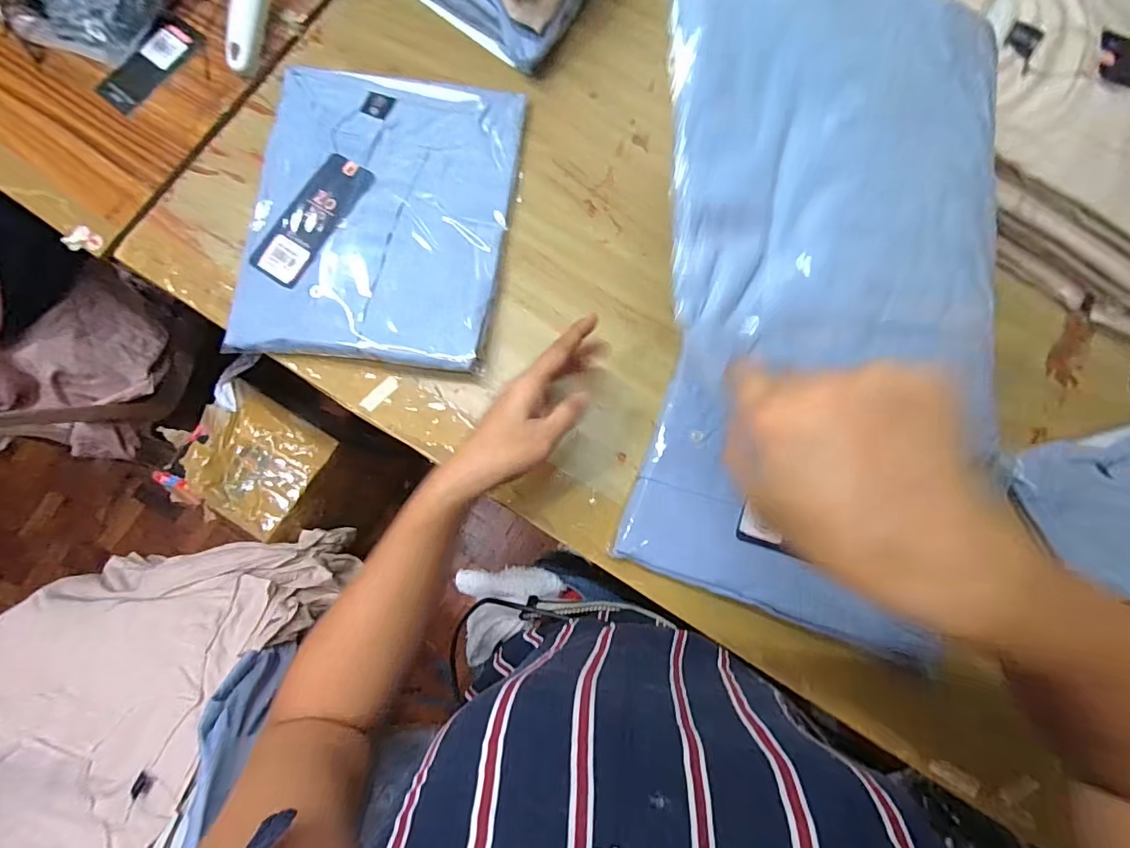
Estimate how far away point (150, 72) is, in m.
0.49
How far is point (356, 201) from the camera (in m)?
0.42
